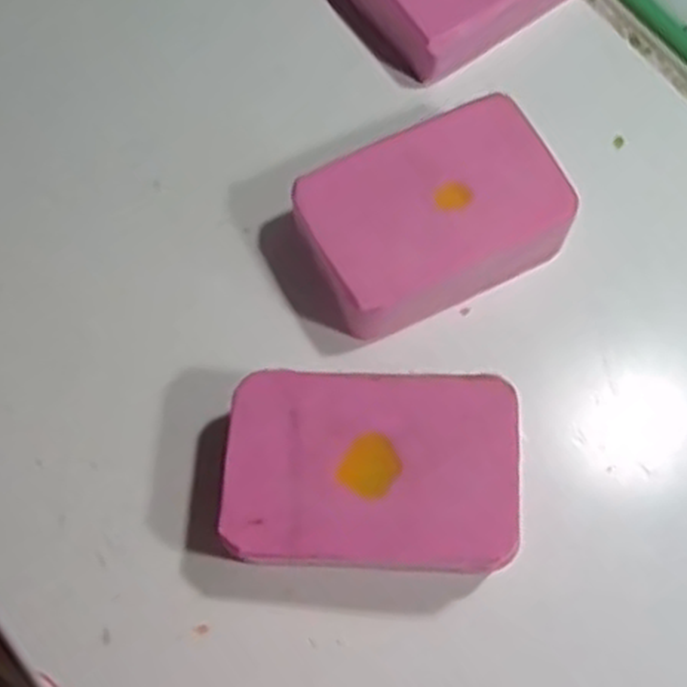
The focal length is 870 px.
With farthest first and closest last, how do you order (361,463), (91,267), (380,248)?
(91,267) → (380,248) → (361,463)

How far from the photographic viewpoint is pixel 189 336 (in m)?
0.248

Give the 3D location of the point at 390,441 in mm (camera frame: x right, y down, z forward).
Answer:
(12, 24, 209)

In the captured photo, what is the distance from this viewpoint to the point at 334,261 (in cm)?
23.1

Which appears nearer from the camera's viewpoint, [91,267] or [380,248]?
[380,248]

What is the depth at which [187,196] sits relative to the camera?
263mm

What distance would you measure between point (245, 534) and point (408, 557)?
0.127 feet

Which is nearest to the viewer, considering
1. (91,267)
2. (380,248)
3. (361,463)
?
(361,463)

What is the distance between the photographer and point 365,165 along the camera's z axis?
0.791 ft

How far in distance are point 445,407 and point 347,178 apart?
7.1 centimetres

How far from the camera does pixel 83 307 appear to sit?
0.829ft

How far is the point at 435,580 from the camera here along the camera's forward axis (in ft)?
0.736

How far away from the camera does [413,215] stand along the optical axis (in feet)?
0.765

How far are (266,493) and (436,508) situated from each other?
41 millimetres

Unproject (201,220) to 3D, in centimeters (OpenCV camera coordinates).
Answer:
(-4.2, -3.6, 26.1)

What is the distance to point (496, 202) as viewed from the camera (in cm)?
23.6

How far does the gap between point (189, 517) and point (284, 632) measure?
0.128 feet

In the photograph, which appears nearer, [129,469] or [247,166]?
[129,469]

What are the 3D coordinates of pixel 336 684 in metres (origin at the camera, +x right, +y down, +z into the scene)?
(-0.002, 0.085, 0.216)

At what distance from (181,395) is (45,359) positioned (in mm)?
40

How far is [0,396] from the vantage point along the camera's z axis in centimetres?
24.3

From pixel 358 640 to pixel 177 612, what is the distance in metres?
0.046
